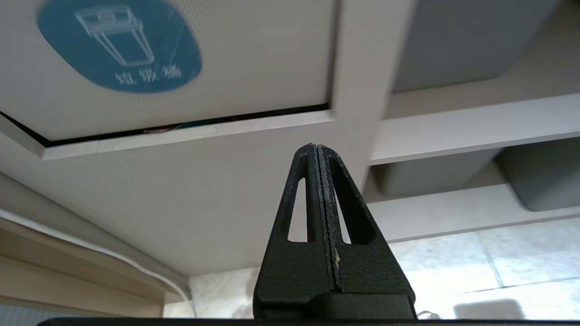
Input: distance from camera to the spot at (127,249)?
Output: 483 mm
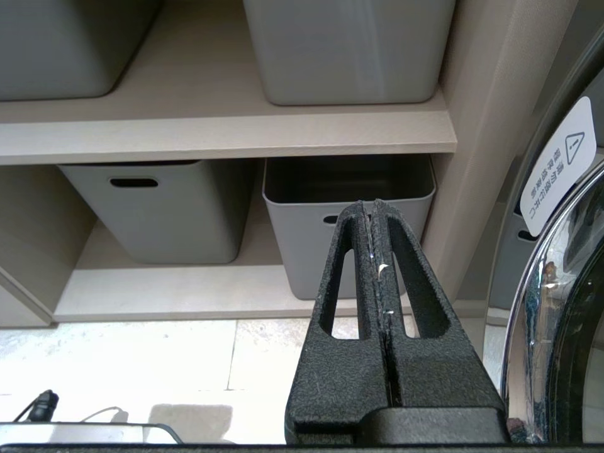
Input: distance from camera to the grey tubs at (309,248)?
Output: 671 mm
